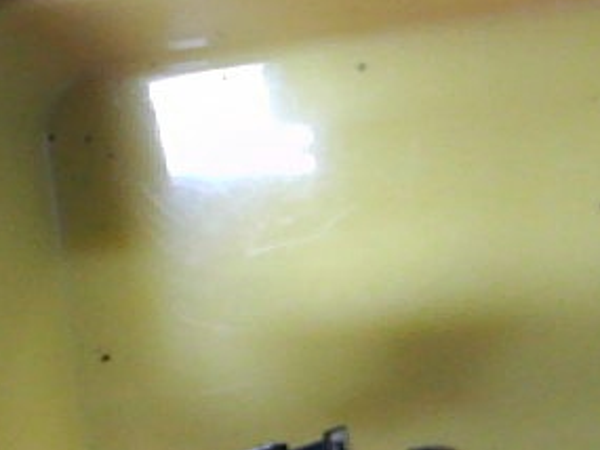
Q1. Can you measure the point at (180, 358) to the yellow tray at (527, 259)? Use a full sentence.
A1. The distance of the point at (180, 358) from the yellow tray at (527, 259) is about 62 millimeters.

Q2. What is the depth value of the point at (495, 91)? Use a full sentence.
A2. Relative to the camera, the point at (495, 91) sits at a depth of 168 millimeters.

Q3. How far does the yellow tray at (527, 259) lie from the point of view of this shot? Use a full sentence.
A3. The image puts the yellow tray at (527, 259) at a depth of 172 millimeters.

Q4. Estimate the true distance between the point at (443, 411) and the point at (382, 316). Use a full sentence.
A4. The point at (443, 411) and the point at (382, 316) sit about 19 millimeters from each other.

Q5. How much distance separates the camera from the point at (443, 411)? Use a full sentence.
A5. In this image, the depth of the point at (443, 411) is roughly 176 millimeters.

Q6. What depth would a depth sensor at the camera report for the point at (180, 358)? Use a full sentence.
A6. The distance between the camera and the point at (180, 358) comes out to 179 millimeters.

